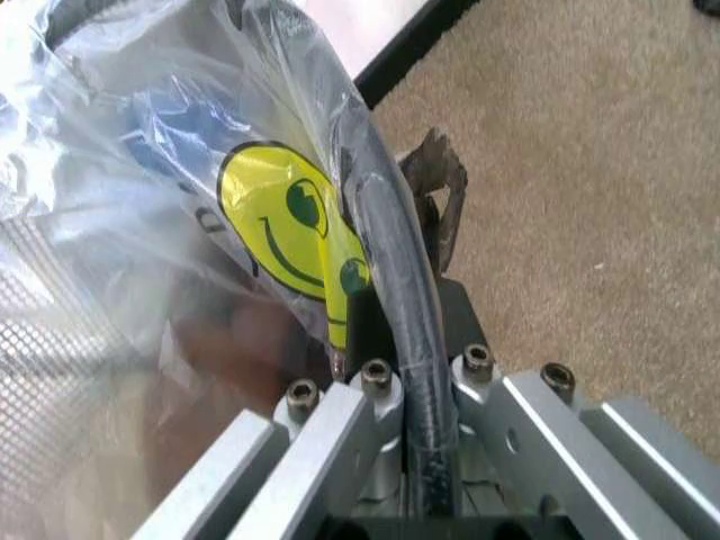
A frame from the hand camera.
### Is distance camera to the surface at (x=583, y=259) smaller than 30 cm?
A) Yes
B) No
B

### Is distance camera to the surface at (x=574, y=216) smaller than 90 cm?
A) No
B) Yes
B

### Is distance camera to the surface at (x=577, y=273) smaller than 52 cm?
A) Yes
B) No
A

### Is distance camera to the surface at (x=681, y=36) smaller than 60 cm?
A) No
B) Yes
B

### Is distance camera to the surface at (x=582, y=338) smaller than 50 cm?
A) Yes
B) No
A

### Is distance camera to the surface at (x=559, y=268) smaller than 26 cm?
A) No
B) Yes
A

